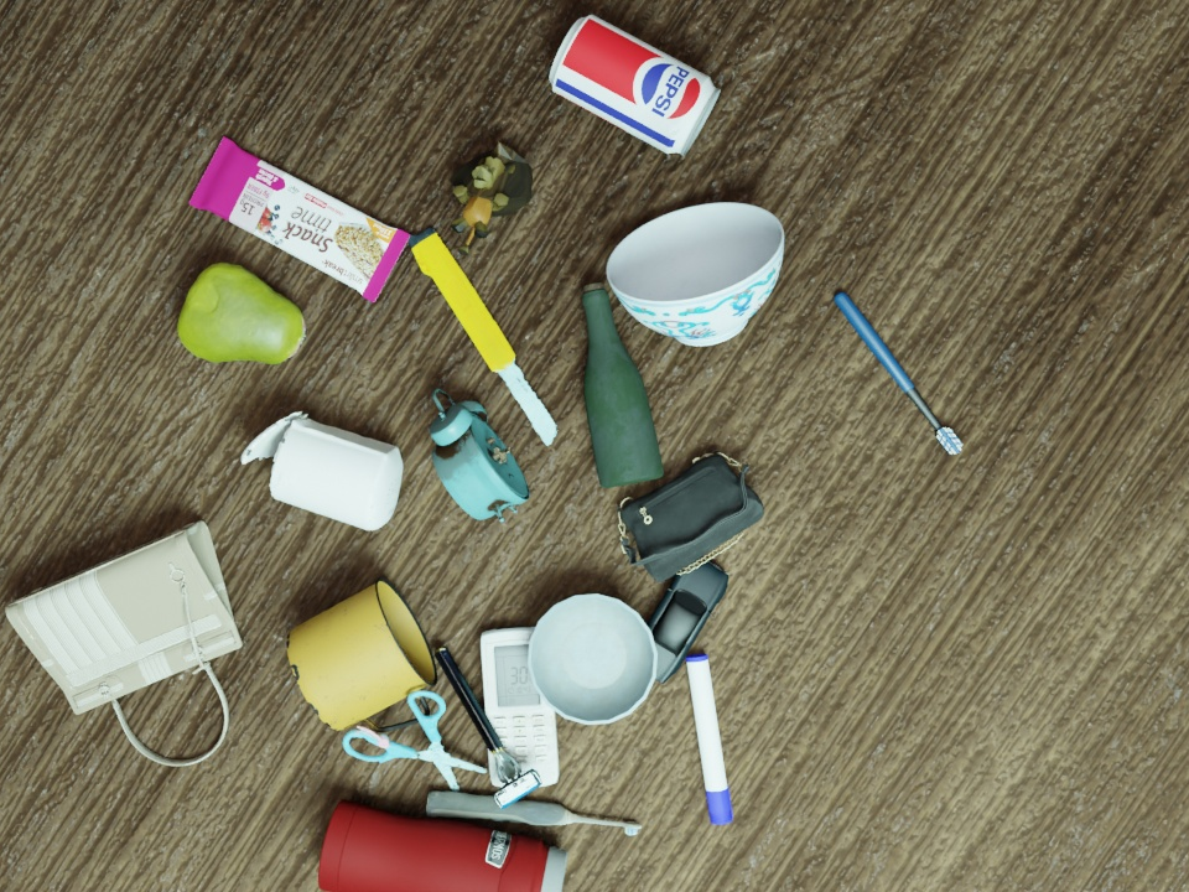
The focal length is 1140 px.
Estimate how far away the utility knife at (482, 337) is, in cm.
100.0
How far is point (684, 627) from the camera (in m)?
0.95
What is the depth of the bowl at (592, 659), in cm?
95.2
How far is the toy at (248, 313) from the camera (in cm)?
100.6
